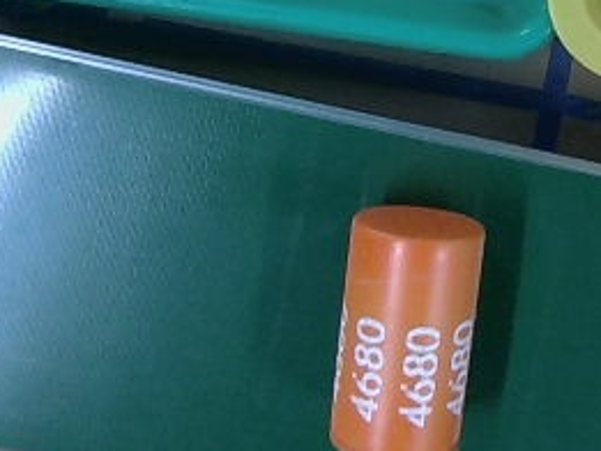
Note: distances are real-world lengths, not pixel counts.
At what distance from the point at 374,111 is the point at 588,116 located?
0.298 ft

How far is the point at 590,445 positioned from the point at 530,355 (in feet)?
0.14

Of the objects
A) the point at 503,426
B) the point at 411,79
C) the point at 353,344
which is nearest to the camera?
the point at 353,344

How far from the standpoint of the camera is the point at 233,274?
40.1 cm

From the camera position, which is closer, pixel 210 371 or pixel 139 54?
pixel 210 371

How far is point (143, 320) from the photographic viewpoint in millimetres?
409

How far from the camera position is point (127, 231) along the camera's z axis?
1.315 ft

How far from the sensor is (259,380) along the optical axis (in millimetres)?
410

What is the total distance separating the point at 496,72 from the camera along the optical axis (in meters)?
0.44

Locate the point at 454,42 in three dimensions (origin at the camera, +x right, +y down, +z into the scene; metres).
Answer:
(0.060, -0.072, 0.414)

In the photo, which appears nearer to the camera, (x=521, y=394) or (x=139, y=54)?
(x=521, y=394)

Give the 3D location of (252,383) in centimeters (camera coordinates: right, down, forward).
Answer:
(-1.7, 5.7, 41.0)

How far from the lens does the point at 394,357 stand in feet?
1.21

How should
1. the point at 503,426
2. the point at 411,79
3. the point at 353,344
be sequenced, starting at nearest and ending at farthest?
the point at 353,344
the point at 503,426
the point at 411,79

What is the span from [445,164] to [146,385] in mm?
137

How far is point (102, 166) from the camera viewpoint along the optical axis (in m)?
0.40

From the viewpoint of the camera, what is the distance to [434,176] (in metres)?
0.38

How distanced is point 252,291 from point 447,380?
7.9 cm

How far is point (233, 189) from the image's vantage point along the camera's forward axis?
39.2 centimetres

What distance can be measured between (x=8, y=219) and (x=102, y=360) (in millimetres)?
61

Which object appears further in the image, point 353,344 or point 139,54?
point 139,54

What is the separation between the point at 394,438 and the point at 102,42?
20.4 cm

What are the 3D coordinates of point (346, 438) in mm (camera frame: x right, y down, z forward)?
(17, 73, 384)
